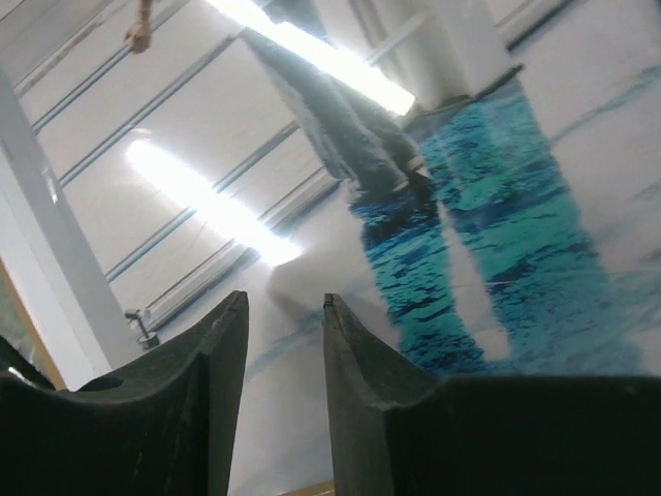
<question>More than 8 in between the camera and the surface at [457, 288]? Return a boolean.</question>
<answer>false</answer>
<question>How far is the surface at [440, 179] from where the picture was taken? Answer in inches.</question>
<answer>5.7 in</answer>
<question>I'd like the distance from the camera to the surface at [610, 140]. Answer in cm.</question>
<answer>13.4 cm</answer>
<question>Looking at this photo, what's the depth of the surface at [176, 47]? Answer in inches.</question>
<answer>6.2 in</answer>
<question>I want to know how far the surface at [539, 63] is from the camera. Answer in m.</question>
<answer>0.134 m</answer>
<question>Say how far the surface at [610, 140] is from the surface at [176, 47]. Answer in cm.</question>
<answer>14.5 cm</answer>
